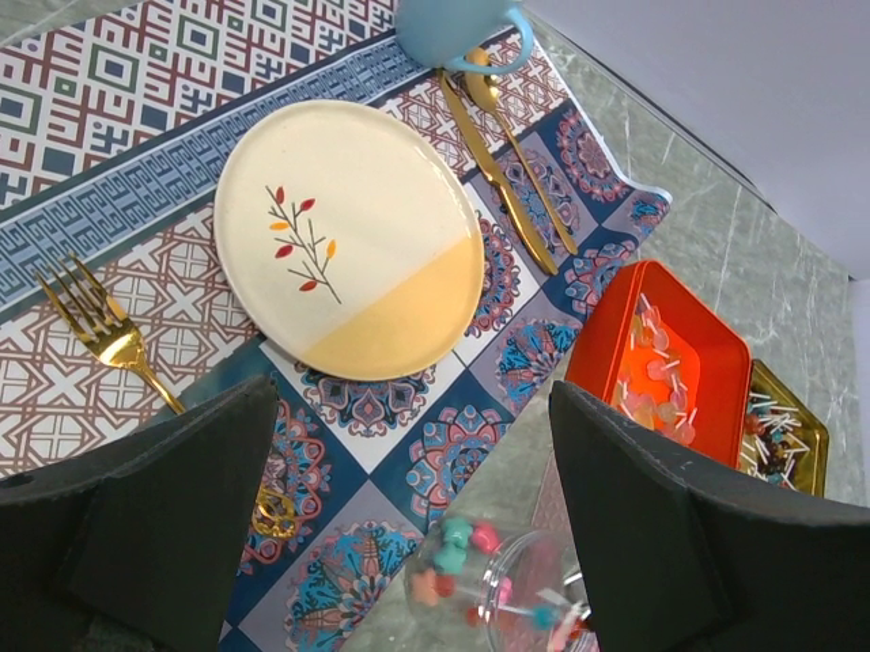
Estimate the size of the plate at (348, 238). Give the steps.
Real span ≈ 20.4 cm
Edge pixels: (267, 118), (430, 363)
Span in the image = √((430 − 267)² + (363 − 118)²) = 294 px
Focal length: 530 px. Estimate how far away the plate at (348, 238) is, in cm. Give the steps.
Depth = focal length × real span / span in the image = 530 × 20.4 / 294 = 36.8 cm
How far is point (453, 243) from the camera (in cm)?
42.9
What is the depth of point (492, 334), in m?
0.445
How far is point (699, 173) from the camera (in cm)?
67.8
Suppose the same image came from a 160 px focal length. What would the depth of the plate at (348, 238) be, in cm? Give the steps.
Depth = focal length × real span / span in the image = 160 × 20.4 / 294 = 11.1 cm
